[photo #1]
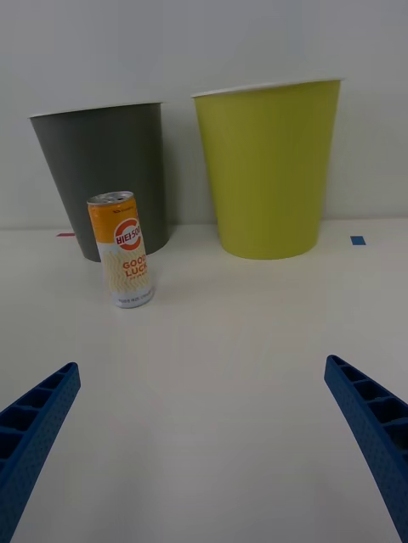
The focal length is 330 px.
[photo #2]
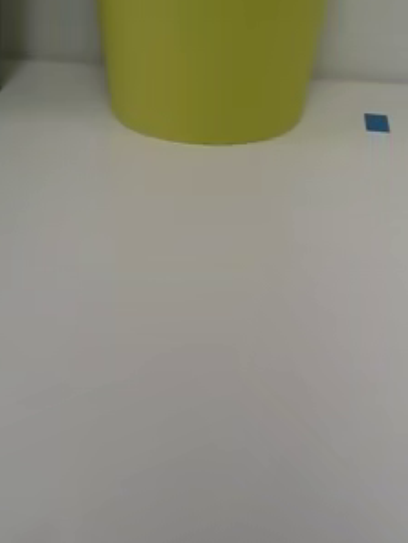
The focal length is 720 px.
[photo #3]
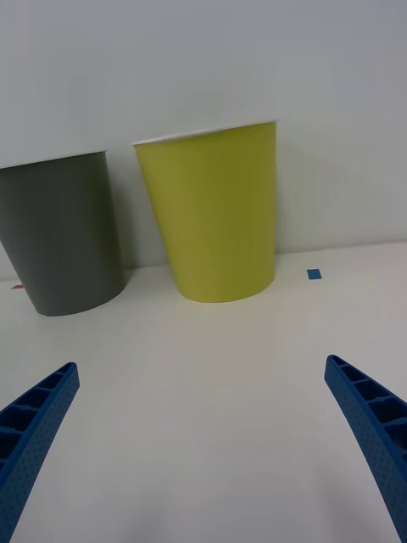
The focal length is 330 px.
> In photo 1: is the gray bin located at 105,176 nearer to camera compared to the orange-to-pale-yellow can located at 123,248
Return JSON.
{"answer": false}
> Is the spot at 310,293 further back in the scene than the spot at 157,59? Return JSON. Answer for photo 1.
{"answer": false}
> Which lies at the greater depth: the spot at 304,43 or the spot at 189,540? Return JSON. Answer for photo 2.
{"answer": "spot at 304,43"}
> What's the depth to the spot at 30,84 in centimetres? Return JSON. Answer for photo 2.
{"answer_cm": 63.3}
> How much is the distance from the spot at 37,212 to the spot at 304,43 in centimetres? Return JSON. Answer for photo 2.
{"answer_cm": 23.9}
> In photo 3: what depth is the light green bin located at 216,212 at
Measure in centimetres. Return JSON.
{"answer_cm": 42.7}
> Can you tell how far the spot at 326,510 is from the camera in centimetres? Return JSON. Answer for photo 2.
{"answer_cm": 26.6}
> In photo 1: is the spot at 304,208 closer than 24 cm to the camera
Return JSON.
{"answer": false}
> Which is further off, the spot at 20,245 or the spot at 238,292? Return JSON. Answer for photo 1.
{"answer": "spot at 20,245"}
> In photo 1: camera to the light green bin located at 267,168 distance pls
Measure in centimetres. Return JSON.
{"answer_cm": 43.3}
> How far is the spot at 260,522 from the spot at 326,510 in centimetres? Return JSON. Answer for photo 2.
{"answer_cm": 2.5}
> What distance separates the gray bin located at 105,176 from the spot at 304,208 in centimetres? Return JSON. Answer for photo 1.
{"answer_cm": 29.0}
